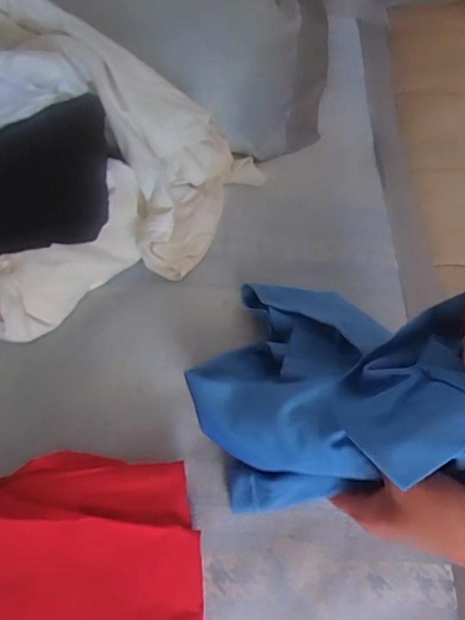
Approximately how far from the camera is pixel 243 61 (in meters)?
0.63

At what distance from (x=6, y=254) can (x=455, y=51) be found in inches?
32.22

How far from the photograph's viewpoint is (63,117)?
0.51 metres

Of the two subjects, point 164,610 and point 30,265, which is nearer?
point 164,610

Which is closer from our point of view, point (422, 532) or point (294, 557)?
point (422, 532)

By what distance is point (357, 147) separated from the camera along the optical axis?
69.3 cm

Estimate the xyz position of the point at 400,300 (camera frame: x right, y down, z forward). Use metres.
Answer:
(0.187, -0.009, 0.578)

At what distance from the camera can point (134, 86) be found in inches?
19.97

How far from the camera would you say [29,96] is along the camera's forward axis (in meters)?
0.50

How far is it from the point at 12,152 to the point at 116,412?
0.930 feet

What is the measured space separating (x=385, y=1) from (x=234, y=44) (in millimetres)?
430

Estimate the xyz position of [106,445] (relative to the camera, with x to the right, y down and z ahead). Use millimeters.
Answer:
(-116, 124, 444)

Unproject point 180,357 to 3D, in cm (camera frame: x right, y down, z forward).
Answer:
(-5.3, 4.8, 49.3)

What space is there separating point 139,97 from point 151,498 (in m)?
0.38

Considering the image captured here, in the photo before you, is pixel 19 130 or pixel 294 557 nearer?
pixel 294 557

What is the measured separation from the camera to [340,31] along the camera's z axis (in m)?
0.79

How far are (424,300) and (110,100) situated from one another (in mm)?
421

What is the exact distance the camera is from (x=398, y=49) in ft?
2.78

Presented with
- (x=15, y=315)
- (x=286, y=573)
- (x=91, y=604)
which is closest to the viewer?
(x=91, y=604)

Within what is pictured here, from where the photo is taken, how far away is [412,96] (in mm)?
798

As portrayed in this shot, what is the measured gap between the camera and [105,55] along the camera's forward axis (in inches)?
19.65

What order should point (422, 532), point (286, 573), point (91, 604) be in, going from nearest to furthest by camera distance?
1. point (422, 532)
2. point (91, 604)
3. point (286, 573)

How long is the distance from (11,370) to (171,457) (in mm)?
184
